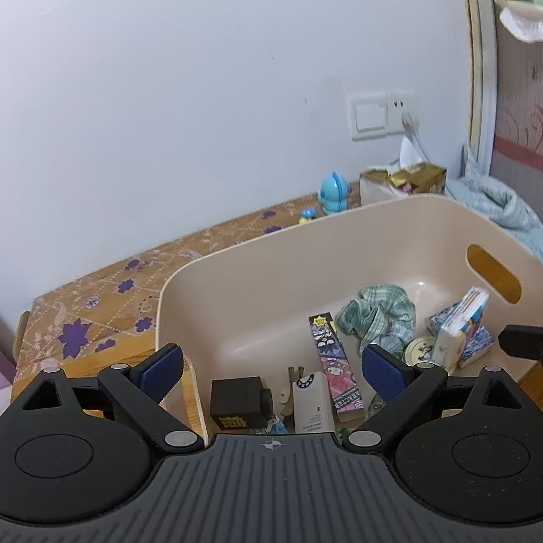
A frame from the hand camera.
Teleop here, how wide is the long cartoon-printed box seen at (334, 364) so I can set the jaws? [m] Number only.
0.024

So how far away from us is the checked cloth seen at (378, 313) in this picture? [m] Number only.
0.279

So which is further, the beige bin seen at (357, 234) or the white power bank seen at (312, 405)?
beige bin

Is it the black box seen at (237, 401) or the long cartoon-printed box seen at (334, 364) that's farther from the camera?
long cartoon-printed box

